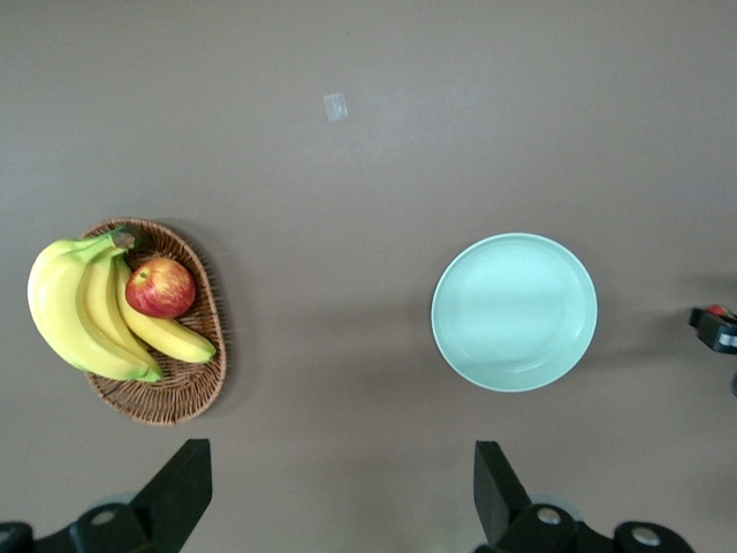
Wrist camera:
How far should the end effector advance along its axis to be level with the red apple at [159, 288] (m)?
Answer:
Close to 0.358 m.
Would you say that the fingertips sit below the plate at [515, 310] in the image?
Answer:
Yes.
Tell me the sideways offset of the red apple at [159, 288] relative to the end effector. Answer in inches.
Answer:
9.4 in left, roughly.
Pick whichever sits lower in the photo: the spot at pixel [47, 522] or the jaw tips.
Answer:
The spot at pixel [47, 522] is lower in the photo.
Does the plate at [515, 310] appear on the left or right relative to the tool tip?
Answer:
Going by the photo, right.
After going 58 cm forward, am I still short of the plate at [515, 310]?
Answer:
no
